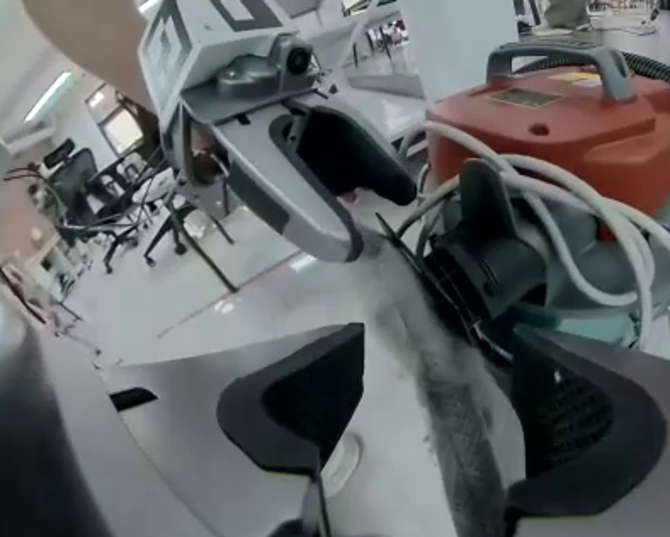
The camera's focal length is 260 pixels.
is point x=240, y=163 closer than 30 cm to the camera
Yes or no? Yes.
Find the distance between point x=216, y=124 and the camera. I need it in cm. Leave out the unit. 12.9
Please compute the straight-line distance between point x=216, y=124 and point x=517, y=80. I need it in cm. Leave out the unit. 24.4
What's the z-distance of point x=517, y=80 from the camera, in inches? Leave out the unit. 5.9
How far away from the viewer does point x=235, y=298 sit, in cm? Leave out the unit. 92.1
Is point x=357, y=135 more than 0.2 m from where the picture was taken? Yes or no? No.
